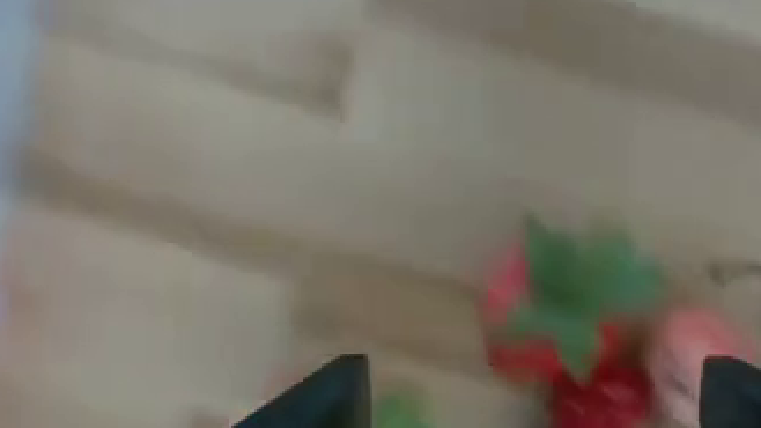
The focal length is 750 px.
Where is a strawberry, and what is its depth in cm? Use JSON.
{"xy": [597, 410], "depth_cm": 17.6}
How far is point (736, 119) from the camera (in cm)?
17.9
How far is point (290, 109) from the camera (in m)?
0.186
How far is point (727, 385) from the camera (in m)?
0.099
